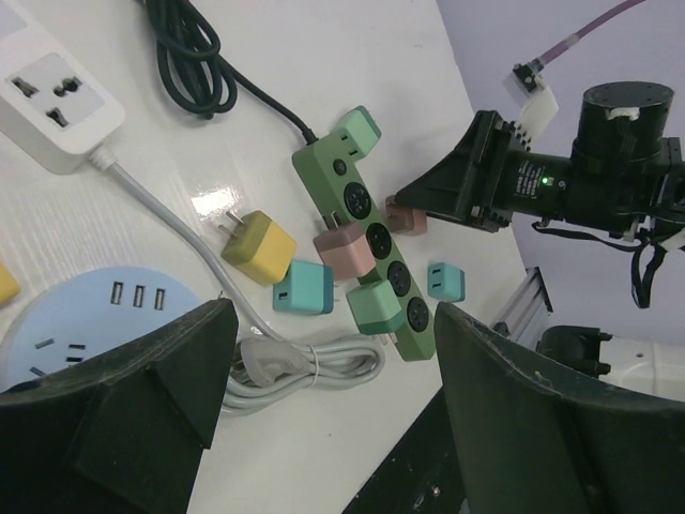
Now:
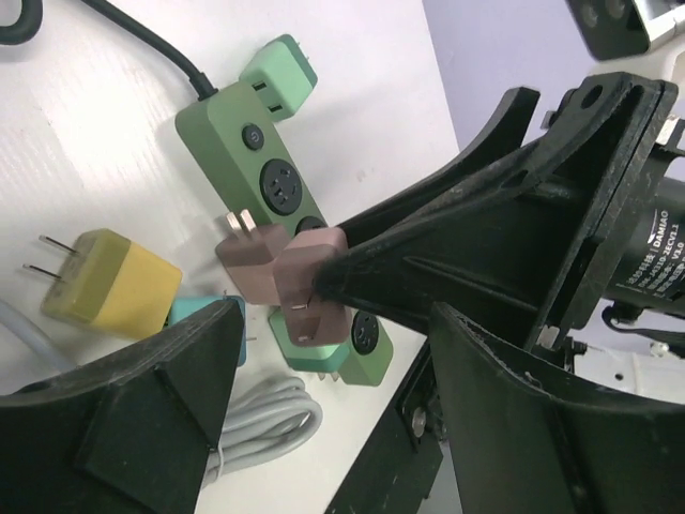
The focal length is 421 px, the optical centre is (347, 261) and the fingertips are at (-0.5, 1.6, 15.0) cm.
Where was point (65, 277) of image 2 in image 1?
[236, 236]
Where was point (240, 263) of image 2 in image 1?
[328, 248]
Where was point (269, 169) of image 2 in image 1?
[349, 188]
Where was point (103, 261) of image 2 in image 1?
[256, 229]
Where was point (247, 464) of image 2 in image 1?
[332, 384]
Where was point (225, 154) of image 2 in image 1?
[323, 176]
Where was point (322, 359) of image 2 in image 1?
[384, 320]
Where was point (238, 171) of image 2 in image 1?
[330, 188]
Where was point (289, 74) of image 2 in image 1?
[362, 130]
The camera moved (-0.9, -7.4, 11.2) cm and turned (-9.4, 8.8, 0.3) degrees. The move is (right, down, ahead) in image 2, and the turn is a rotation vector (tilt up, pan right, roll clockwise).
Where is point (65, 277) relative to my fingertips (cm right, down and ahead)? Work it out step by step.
Match in image 1: (236, 236)
Lens distortion: small
With the camera's turn undone = (236, 236) rotated by (9.4, -8.8, -0.3) degrees = (159, 163)
Disparity in y = 163 - 277 = -114 px
Pixels from centre = 163 - 261 = -98 px
Depth = (focal length * move down - pixels from centre * move ahead) / disparity = (421 * (-7.4) - (-98) * 11.2) / (-114) = (-3115.4 - (-1097.6)) / (-114) = -2017.8 / (-114) = 17.7 cm
Right of the camera = (x - centre x) * depth / focal length = (65 - 347) * 17.7 / 421 = -11.9 cm
Down from the camera = (y - centre y) * depth / focal length = (277 - 261) * 17.7 / 421 = 0.7 cm
Offset = (right, down, depth) - fingertips = (-11.9, 0.7, 17.7) - (-0.5, 1.6, 15.0) = (-11.4, -0.9, 2.7) cm
Is that point where the fingertips would close? no
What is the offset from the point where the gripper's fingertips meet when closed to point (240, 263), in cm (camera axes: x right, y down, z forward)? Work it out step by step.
Match in image 1: (328, 248)
Lens distortion: small
With the camera's turn undone = (328, 248) rotated by (9.4, -8.8, -0.3) degrees = (261, 177)
Disparity in y = 177 - 263 = -86 px
Pixels from centre = 177 - 261 = -84 px
Depth = (focal length * move down - pixels from centre * move ahead) / disparity = (421 * (-7.4) - (-84) * 11.2) / (-86) = (-3115.4 - (-940.8)) / (-86) = -2174.6 / (-86) = 25.3 cm
Right of the camera = (x - centre x) * depth / focal length = (240 - 347) * 25.3 / 421 = -6.4 cm
Down from the camera = (y - centre y) * depth / focal length = (263 - 261) * 25.3 / 421 = 0.1 cm
Offset = (right, down, depth) - fingertips = (-6.4, 0.1, 25.3) - (-0.5, 1.6, 15.0) = (-5.9, -1.5, 10.3) cm
Is that point where the fingertips would close? no
